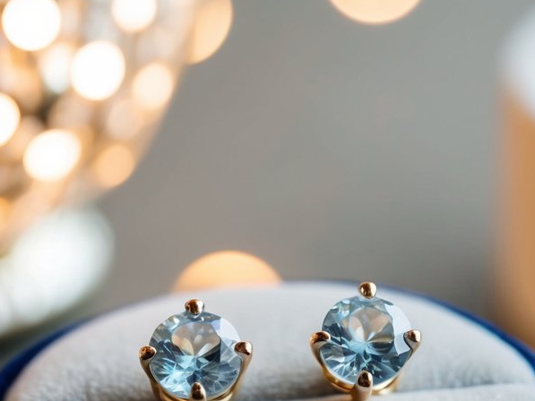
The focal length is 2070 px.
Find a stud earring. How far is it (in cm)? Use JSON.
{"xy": [365, 344], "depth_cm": 15.8}
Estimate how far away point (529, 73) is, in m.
0.225
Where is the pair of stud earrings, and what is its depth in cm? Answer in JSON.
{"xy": [224, 359], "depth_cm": 15.7}
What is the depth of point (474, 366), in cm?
16.3
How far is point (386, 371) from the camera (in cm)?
15.8
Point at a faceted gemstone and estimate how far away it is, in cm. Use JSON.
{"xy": [195, 354], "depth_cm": 15.7}
